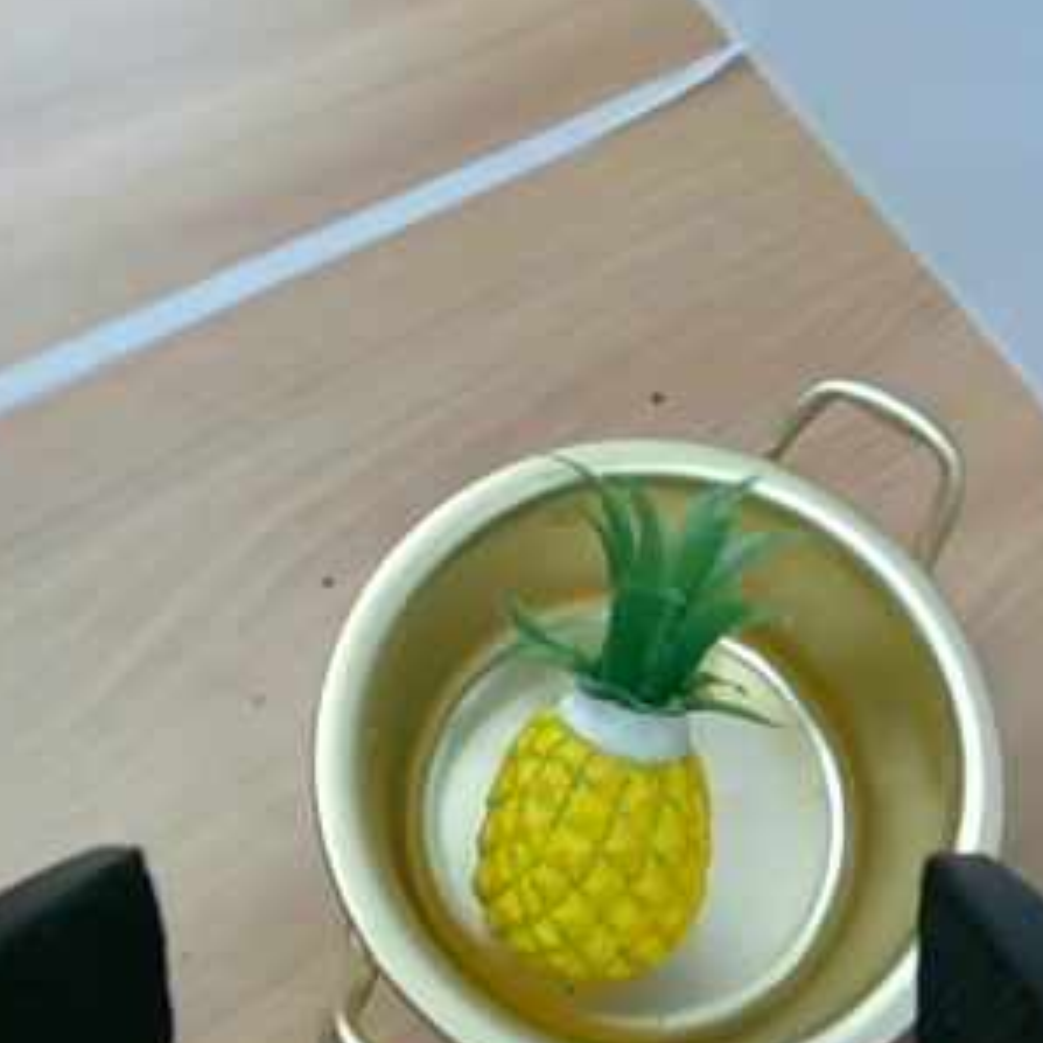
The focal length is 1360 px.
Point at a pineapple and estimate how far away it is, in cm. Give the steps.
Location: (596, 813)
Opposite edges: (596, 978), (652, 502)
Size in pixels = √((652 - 596)² + (978 - 502)²) = 479 px
True size ≈ 11.8 cm
Distance from the camera = focal length · true size / size in pixels = 1360 · 11.8 / 479 = 33.5 cm
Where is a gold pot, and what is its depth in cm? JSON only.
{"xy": [876, 778], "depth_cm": 38.1}
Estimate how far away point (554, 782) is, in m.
0.326
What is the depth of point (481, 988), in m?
0.305
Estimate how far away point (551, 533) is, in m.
0.360
